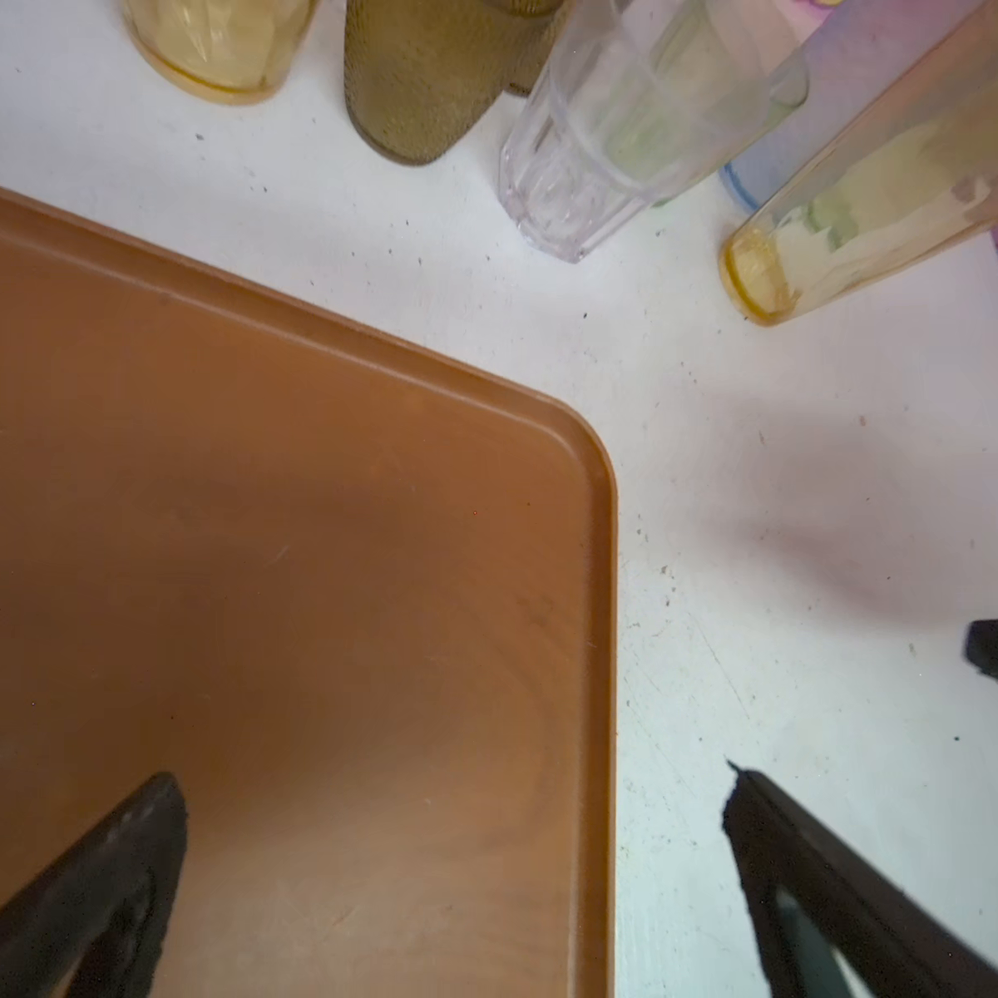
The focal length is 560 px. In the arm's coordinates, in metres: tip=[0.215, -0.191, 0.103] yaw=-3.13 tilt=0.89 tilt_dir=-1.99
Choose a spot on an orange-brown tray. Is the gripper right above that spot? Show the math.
Orange-brown tray: pixel (81, 521)
Going straight down, the gripper lands at: (311, 756)
Error right in the picture ≈ -0.070 m
Error up in the picture ≈ 0.061 m
Picture right, in the arm's axes = (cos(yaw), sin(yaw)) = (cos(-3.13), sin(-3.13)) = (-1.000, -0.012)
Picture up, in the arm's axes = (-sin(yaw), cos(yaw)) = (0.012, -1.000)
Move = error right * picture right + error up * picture up = -0.070 * (-1.000, -0.012) + 0.061 * (0.012, -1.000) = (0.071, -0.060) m
New position = tip + move = (0.215, -0.191) + (0.071, -0.060) = (0.286, -0.251) m
Distance to move = sqrt(0.071^2 + (-0.060)^2) = 0.093 m
Lined up (within 0.02 m)? 0.093 >= 0.02, so no
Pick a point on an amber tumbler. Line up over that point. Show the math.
Amber tumbler: pixel (430, 53)
Going straight down, the gripper lands at: (311, 756)
Error right in the picture ≈ 0.010 m
Error up in the picture ≈ 0.212 m
Picture right, in the arm's axes = (cos(yaw), sin(yaw)) = (cos(-3.13), sin(-3.13)) = (-1.000, -0.012)
Picture up, in the arm's axes = (-sin(yaw), cos(yaw)) = (0.012, -1.000)
Move = error right * picture right + error up * picture up = 0.010 * (-1.000, -0.012) + 0.212 * (0.012, -1.000) = (-0.007, -0.212) m
New position = tip + move = (0.215, -0.191) + (-0.007, -0.212) = (0.208, -0.403) m
Distance to move = sqrt((-0.007)^2 + (-0.212)^2) = 0.212 m
Already lined up (within 0.02 m)? 0.212 >= 0.02, so no
